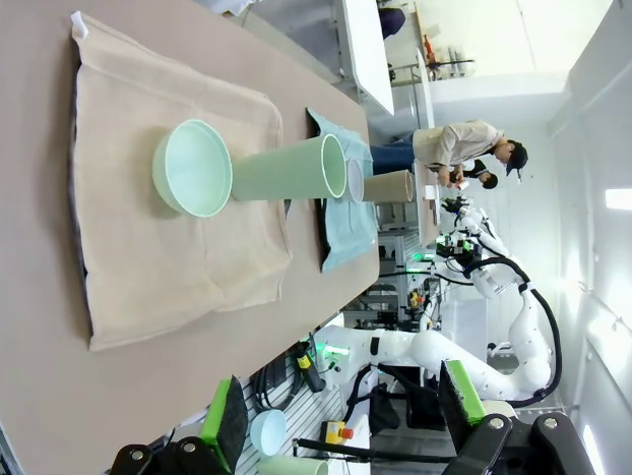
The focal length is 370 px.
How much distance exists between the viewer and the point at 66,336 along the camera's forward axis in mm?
313

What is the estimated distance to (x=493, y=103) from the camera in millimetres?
3864

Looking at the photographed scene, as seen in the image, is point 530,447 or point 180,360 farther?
point 180,360

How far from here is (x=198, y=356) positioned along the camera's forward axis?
0.539m

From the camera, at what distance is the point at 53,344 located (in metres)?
0.294

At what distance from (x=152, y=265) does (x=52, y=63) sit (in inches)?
10.54

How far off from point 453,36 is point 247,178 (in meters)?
4.773

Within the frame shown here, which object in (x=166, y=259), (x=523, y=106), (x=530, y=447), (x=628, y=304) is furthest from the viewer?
(x=523, y=106)

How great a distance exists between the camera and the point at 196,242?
0.484 m

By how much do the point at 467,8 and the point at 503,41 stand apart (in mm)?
654

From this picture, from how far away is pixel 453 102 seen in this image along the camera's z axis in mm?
3989

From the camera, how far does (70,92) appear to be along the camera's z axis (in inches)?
12.34

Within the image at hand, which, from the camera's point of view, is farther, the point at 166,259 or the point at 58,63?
the point at 166,259

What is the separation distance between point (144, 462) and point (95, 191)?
1.131ft

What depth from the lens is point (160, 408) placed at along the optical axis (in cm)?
43.8

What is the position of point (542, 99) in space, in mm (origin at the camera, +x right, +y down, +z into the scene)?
(2676, -1648, 3590)

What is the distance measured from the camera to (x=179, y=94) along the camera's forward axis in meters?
0.466

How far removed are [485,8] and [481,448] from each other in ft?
17.677

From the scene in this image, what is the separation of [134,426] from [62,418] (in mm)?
117

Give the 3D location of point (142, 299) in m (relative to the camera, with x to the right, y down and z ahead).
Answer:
(-0.205, 0.073, 0.400)

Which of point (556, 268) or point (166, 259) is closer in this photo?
point (166, 259)

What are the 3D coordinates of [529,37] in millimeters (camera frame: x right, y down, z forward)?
(2779, -2612, 3727)

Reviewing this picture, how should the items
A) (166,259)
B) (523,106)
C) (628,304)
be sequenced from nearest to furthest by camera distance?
(166,259)
(628,304)
(523,106)
